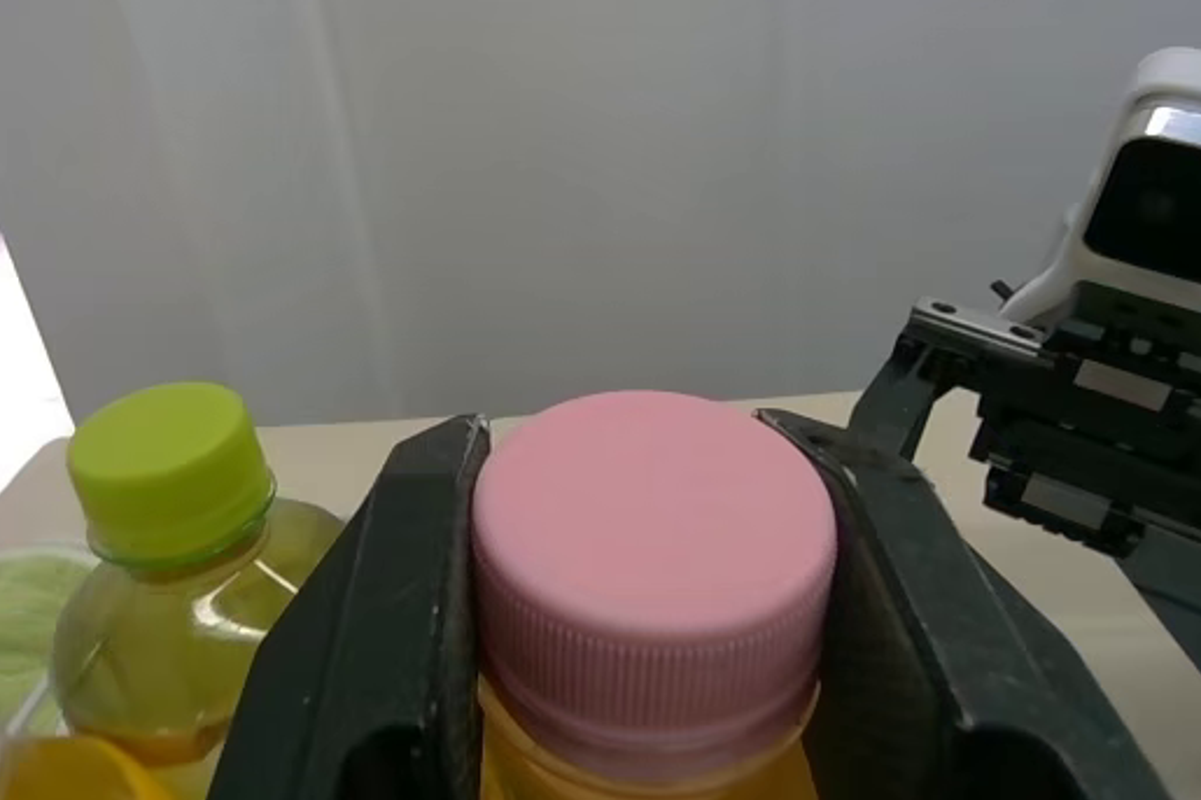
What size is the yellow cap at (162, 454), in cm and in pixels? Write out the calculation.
Physical size ≈ 2.9 cm
Opposite edges: (142, 393), (197, 559)
Size in the image = √((197 − 142)² + (559 − 393)²) = 175 px
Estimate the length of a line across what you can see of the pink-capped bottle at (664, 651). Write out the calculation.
Physical size ≈ 2.7 cm
Opposite edges: (484, 653), (817, 651)
Size in the image = √((817 − 484)² + (653 − 651)²) = 333 px
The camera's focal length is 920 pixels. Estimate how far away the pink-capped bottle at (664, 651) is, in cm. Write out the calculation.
Distance = focal length × physical size / size in the image = 920 × 2.7 / 333 = 7.5 cm
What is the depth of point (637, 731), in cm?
7.1
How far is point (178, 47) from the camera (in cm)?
80.4
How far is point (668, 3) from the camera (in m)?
0.80
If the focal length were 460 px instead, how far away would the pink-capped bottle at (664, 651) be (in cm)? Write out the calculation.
Distance = focal length × physical size / size in the image = 460 × 2.7 / 333 = 3.7 cm
